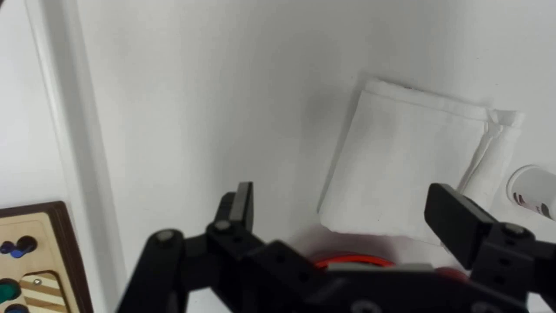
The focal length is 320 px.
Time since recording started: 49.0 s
> Depth-wise, the point at (523, 268) or the point at (4, 292): which comes first?
The point at (523, 268)
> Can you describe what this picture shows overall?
A black robotic gripper reaches in from the bottom edge over a white surface. A folded white cloth lies on the right beside a white cylindrical object, and something with a red rim is partly hidden behind the gripper. At the lower left is part of a wooden board with dark edges and small colored pieces.
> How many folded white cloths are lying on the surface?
One
> Estimate the camera's range to the point at (464, 38).
Around 30.6 cm
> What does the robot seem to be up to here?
It seems to be reaching toward the folded white cloth or the red-rimmed object, though the exact task isn't clear.
> What is the depth value of the towel at (404, 161)?
Around 32.6 cm
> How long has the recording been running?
49.0 seconds
> Estimate how far from the lens the point at (418, 299) is.
Around 8.6 cm
